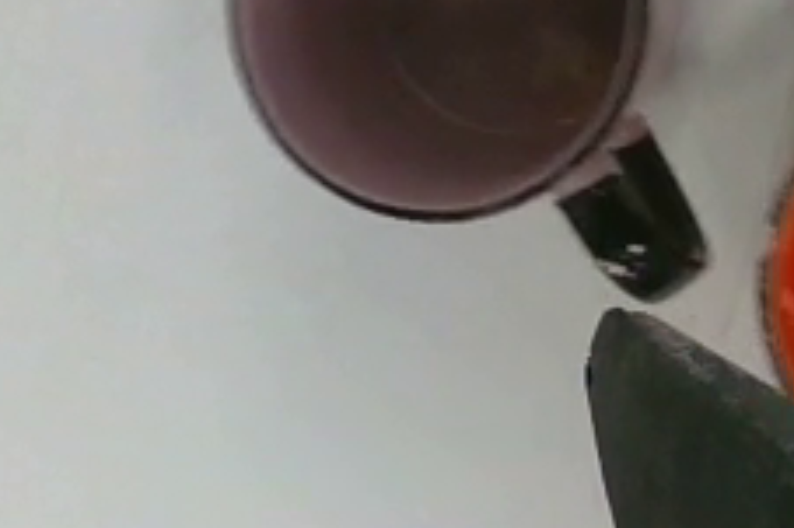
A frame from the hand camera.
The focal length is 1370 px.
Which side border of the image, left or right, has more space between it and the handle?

left

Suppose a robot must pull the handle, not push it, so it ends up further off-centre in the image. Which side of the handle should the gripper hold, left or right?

right

